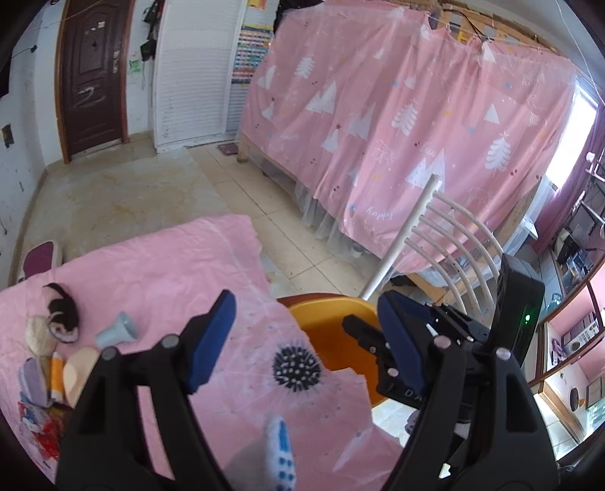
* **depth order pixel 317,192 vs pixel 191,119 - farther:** Pixel 191,119
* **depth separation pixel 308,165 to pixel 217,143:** 0.81 metres
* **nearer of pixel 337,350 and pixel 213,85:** Pixel 337,350
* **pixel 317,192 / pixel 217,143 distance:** 1.49 metres
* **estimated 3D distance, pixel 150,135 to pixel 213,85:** 0.94 metres
